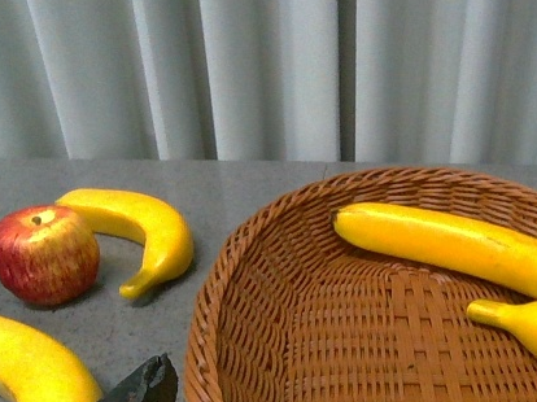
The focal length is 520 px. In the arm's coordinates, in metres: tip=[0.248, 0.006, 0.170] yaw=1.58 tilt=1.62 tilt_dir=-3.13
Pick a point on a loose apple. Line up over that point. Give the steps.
Loose apple: at (42, 254)
Going straight down, the gripper lands: below the image
Offset right in the image ~ -0.211 m
Offset up in the image ~ 0.237 m
Image right, in the arm's axes = (cos(yaw), sin(yaw)) = (cos(1.58), sin(1.58)) = (-0.009, 1.000)
Image up, in the arm's axes = (-sin(yaw), cos(yaw)) = (-1.000, -0.009)
Move = offset right * image right + offset up * image up = -0.211 * (-0.009, 1.000) + 0.237 * (-1.000, -0.009) = (-0.235, -0.213) m
Goal = tip + move = (0.248, 0.006) + (-0.235, -0.213) = (0.013, -0.207) m
Length of the move = sqrt((-0.235)**2 + (-0.213)**2) = 0.317 m
Lined up before moving (within 0.02 m)? 0.317 >= 0.02, so no
